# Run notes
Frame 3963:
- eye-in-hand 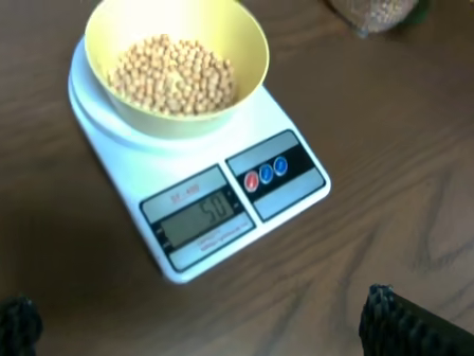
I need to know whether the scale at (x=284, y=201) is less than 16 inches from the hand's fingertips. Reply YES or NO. YES
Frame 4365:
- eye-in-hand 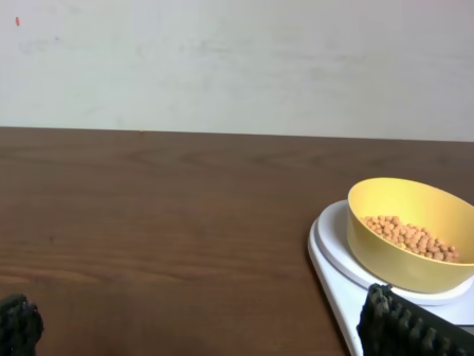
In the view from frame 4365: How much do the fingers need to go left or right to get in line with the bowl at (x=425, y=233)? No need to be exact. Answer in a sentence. Compared with the fingertips, the bowl at (x=425, y=233) sits off to the side by 9 inches right.
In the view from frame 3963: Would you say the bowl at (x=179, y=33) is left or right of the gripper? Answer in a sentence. The side of the gripper that the bowl at (x=179, y=33) is on is the left.
